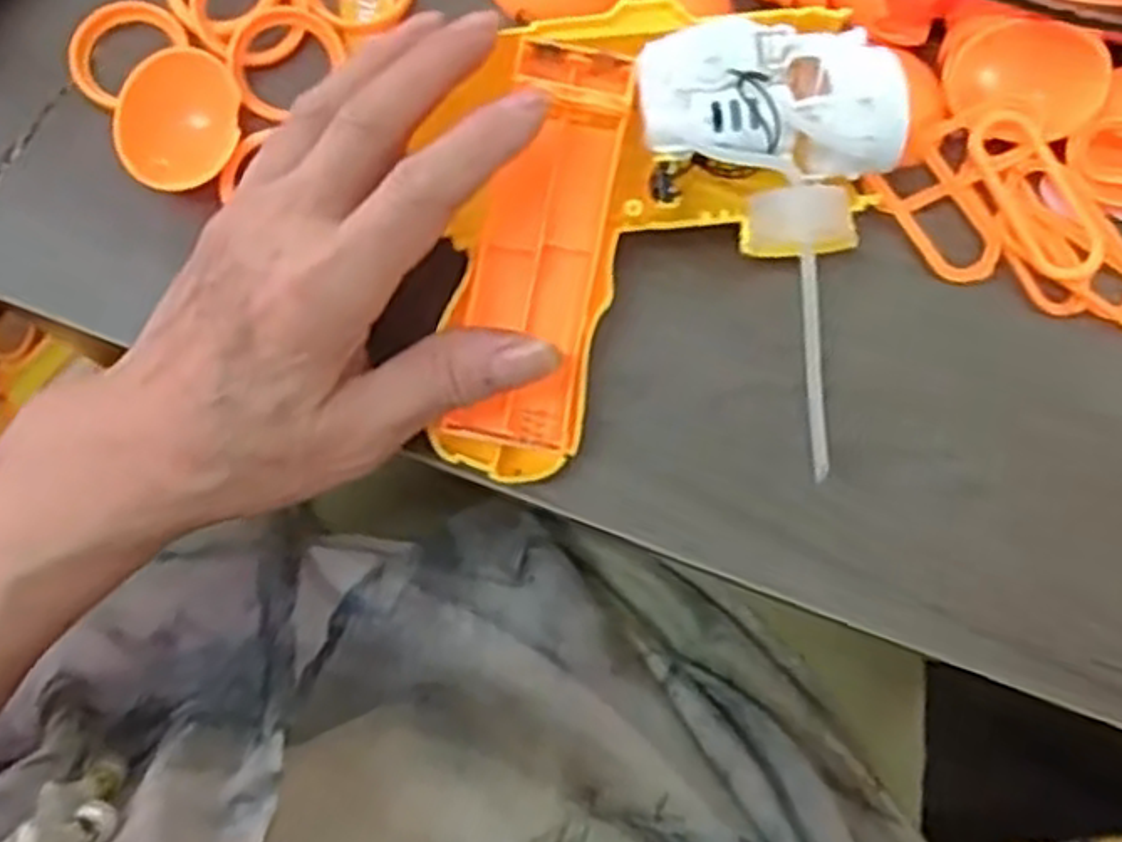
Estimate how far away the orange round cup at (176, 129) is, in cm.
30.7
